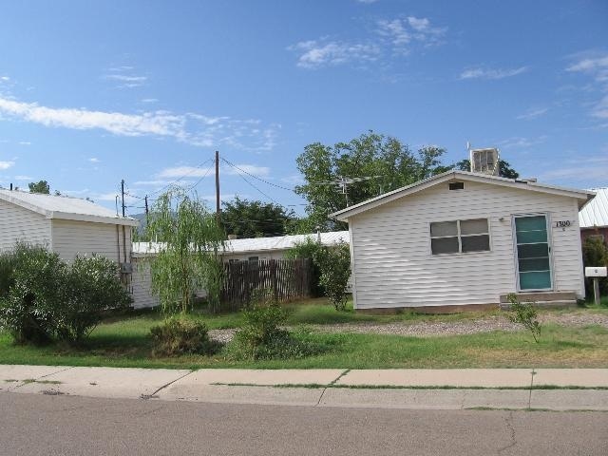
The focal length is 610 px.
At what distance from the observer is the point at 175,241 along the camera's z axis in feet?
58.2

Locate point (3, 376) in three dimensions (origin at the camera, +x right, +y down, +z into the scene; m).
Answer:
(-4.97, 2.46, 10.14)

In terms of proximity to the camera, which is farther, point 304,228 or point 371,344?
point 304,228

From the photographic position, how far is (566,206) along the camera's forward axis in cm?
1627

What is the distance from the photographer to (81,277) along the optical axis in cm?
1233

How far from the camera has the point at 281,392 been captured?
815 cm

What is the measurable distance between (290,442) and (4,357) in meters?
8.05

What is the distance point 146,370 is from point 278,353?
2206 mm

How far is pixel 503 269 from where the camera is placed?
16.6 metres

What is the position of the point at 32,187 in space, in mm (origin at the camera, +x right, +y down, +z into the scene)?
(-24226, -3606, 54750)

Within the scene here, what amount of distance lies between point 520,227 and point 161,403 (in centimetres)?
1174

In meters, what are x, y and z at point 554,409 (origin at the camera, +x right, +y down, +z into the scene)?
(2.78, 2.02, 6.81)

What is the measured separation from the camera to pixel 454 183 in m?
17.1

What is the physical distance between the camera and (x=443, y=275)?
17.1 metres

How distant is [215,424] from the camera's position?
686 cm

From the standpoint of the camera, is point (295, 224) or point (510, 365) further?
point (295, 224)

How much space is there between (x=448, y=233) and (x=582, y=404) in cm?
1045

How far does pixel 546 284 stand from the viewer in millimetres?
16391

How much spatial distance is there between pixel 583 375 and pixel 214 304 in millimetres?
12746

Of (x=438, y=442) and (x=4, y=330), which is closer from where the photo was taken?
(x=438, y=442)

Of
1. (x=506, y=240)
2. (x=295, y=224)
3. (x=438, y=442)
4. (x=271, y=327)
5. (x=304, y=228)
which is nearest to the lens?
(x=438, y=442)

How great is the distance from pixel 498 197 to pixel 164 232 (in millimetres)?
9478

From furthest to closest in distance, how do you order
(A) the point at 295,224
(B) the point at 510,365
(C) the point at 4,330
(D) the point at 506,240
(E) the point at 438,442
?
(A) the point at 295,224 → (D) the point at 506,240 → (C) the point at 4,330 → (B) the point at 510,365 → (E) the point at 438,442
